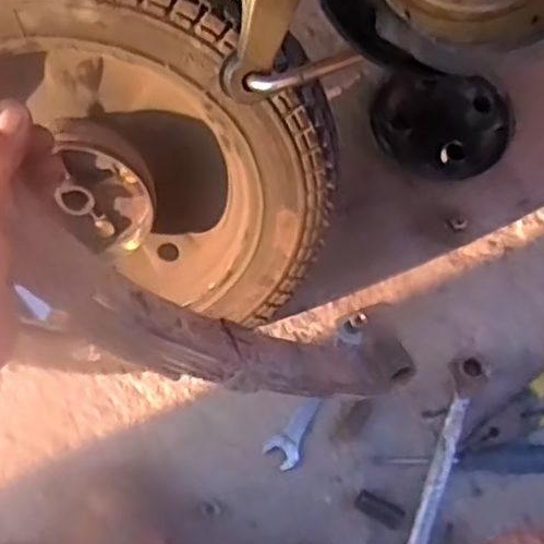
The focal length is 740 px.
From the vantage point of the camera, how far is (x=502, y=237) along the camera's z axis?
87.6cm

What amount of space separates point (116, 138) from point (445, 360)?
442mm

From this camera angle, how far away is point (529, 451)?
0.798 m

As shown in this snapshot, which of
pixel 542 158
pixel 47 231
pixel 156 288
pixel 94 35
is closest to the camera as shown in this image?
pixel 47 231

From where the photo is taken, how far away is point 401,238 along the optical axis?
864 millimetres

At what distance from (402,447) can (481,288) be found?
0.659 feet

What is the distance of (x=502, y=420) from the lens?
0.808m

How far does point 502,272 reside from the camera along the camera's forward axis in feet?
2.824

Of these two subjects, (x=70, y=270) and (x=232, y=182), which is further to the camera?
(x=232, y=182)

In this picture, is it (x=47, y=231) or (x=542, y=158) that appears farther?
(x=542, y=158)

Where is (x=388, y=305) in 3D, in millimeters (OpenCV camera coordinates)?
(129, 37, 845)

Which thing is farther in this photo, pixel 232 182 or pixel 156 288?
pixel 156 288

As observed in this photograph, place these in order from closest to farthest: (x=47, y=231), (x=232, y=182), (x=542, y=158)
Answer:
1. (x=47, y=231)
2. (x=232, y=182)
3. (x=542, y=158)

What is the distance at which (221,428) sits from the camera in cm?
79.0

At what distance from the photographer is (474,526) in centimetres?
79.1

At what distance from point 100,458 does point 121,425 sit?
4.1 cm

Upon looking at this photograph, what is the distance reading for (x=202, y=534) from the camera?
0.755 metres

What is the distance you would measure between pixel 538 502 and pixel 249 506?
29.6cm

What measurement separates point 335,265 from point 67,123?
0.377 meters

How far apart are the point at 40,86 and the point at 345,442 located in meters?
0.467

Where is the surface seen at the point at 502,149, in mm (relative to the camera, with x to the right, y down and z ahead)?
(267, -143, 883)

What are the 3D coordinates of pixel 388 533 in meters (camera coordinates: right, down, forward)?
(0.116, 0.263, 0.770)

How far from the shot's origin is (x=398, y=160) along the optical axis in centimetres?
87.5
